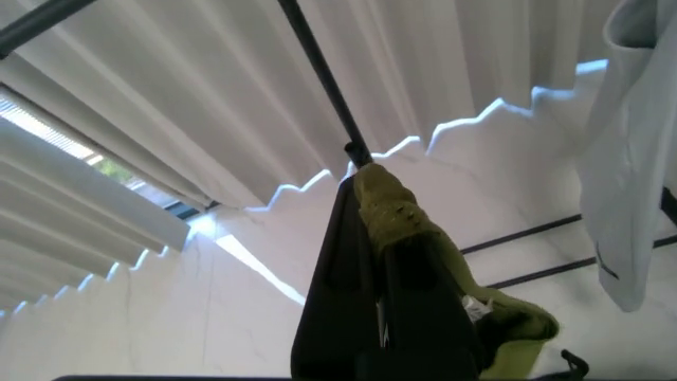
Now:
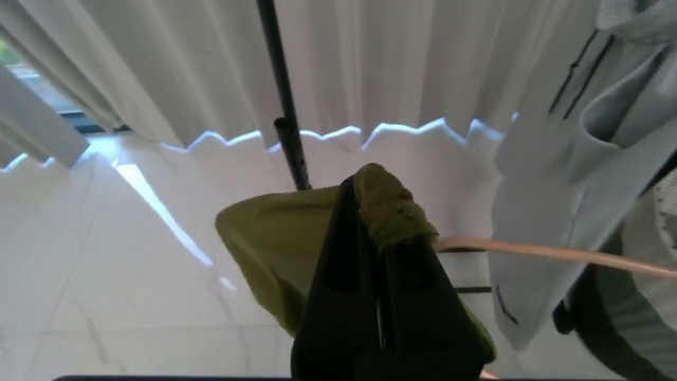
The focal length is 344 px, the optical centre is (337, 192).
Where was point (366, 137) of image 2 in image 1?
[427, 141]
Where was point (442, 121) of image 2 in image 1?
[500, 100]
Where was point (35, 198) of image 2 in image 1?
[161, 284]
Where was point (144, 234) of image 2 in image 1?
[254, 291]
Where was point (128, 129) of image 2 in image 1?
[217, 204]
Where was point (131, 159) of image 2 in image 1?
[225, 229]
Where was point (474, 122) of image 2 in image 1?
[535, 90]
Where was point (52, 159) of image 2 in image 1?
[166, 247]
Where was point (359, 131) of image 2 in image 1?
[418, 139]
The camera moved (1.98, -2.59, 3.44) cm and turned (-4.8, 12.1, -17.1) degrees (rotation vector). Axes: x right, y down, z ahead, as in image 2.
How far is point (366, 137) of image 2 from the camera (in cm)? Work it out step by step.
Match in image 1: (427, 141)
Lens distortion: small
Corrected for the turn = (427, 141) rotated by (4.8, -12.1, 17.1) degrees = (369, 131)
Disparity in y = 131 - 137 = -6 px, too small to triangulate
Estimated depth ≈ 149.8 cm
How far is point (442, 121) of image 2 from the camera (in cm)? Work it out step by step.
Match in image 1: (500, 100)
Lens distortion: small
Corrected for the turn = (500, 100) rotated by (4.8, -12.1, 17.1) degrees = (443, 116)
Disparity in y = 116 - 121 = -5 px, too small to triangulate
Estimated depth ≈ 151.0 cm
